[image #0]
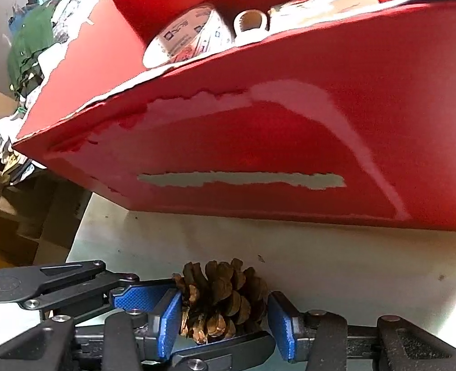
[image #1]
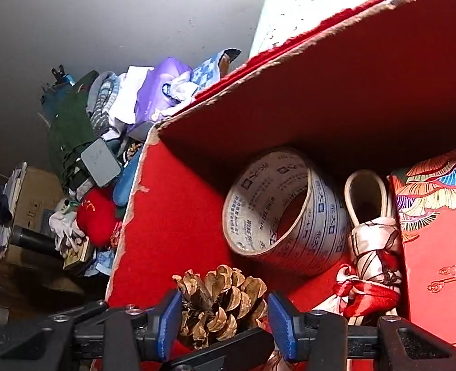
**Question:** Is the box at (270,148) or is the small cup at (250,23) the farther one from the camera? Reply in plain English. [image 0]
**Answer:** The small cup is further away.

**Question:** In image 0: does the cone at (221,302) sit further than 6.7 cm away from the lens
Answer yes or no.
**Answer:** yes

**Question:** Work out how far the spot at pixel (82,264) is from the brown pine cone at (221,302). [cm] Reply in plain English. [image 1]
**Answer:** Roughly 72.5 cm.

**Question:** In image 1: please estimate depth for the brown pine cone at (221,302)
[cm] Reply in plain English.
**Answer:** Roughly 13.7 cm from the viewpoint.

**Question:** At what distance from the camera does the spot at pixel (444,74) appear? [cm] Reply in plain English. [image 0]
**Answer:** About 6.9 cm from the camera.

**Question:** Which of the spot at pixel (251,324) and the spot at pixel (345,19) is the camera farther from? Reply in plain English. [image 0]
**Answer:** That would be the spot at pixel (251,324).

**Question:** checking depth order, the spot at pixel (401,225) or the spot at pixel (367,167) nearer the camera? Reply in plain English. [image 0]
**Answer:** The spot at pixel (367,167) is nearer.

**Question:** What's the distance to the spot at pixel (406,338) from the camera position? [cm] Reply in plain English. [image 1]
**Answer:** About 7.3 cm from the camera.

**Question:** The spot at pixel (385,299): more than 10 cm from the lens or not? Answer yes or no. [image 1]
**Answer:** yes

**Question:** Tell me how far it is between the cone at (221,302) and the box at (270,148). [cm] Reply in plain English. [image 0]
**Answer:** 6.8 cm or so.

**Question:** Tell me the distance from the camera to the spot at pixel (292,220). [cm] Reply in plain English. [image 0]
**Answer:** 20.2 cm from the camera.

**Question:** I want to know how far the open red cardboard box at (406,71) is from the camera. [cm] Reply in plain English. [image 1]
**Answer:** Roughly 14.2 cm.

